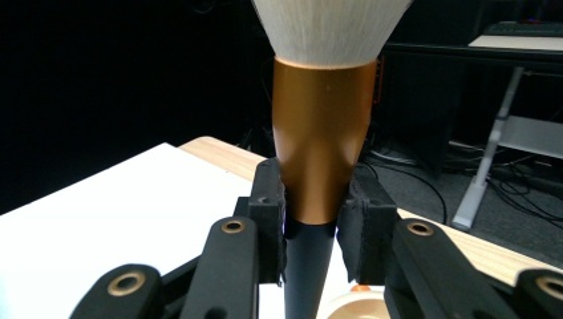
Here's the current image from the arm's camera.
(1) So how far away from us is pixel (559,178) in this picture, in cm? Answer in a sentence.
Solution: In camera coordinates, pixel (559,178) has a depth of 145.2 centimeters.
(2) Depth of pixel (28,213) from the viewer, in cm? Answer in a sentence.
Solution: From the viewpoint of this photo, pixel (28,213) is 44.2 centimeters away.
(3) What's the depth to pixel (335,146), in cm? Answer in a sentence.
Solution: Pixel (335,146) appears at a camera distance of 7.2 centimeters.
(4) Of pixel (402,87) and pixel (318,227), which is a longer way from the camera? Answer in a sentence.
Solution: Of pixel (402,87) and pixel (318,227), the camera is farther from pixel (402,87).
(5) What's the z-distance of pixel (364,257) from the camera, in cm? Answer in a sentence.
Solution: Pixel (364,257) appears at a camera distance of 7.5 centimeters.
